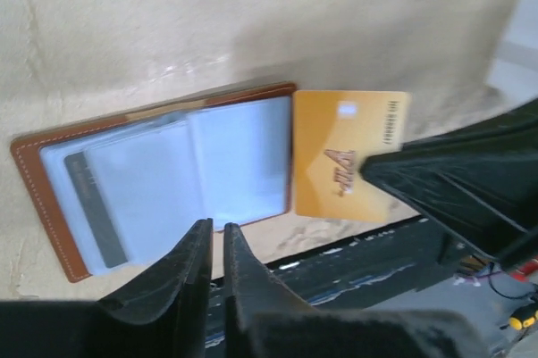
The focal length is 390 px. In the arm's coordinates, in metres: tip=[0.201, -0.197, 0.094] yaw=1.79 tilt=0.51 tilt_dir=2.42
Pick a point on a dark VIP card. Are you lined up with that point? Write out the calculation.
Dark VIP card: pixel (88, 195)
Going straight down, the gripper lands at: (164, 142)
Error right in the picture ≈ -0.044 m
Error up in the picture ≈ -0.024 m
Picture right, in the arm's axes = (cos(yaw), sin(yaw)) = (cos(1.79), sin(1.79)) = (-0.217, 0.976)
Picture up, in the arm's axes = (-sin(yaw), cos(yaw)) = (-0.976, -0.217)
Move = error right × picture right + error up × picture up = -0.044 × (-0.217, 0.976) + (-0.024) × (-0.976, -0.217) = (0.033, -0.038) m
New position = tip + move = (0.201, -0.197) + (0.033, -0.038) = (0.234, -0.235) m
Distance to move = √(0.033² + (-0.038)²) = 0.050 m
Lined up (within 0.02 m)? 0.050 ≥ 0.02, so no
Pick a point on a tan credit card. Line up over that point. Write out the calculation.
Tan credit card: pixel (349, 122)
Going straight down, the gripper lands at: (164, 142)
Error right in the picture ≈ 0.085 m
Error up in the picture ≈ 0.016 m
Picture right, in the arm's axes = (cos(yaw), sin(yaw)) = (cos(1.79), sin(1.79)) = (-0.217, 0.976)
Picture up, in the arm's axes = (-sin(yaw), cos(yaw)) = (-0.976, -0.217)
Move = error right × picture right + error up × picture up = 0.085 × (-0.217, 0.976) + 0.016 × (-0.976, -0.217) = (-0.034, 0.079) m
New position = tip + move = (0.201, -0.197) + (-0.034, 0.079) = (0.167, -0.118) m
Distance to move = √((-0.034)² + 0.079²) = 0.086 m
Lined up to begin with (within 0.02 m)? 0.086 ≥ 0.02, so no
